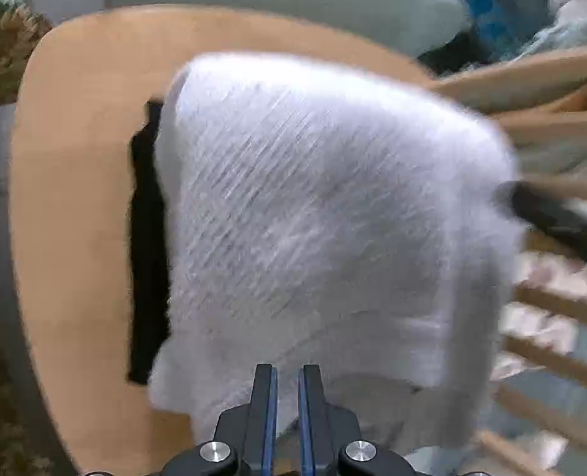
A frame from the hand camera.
Operator: distance from camera to the surface at (363, 107)?
Robot: 12.5 centimetres
Operator: At which pixel can you see a wooden chair seat, and how far away, in cm?
Robot: (73, 162), 21.7 centimetres
Operator: Tell me the distance from the camera to the surface at (374, 107).
Robot: 12.7 centimetres
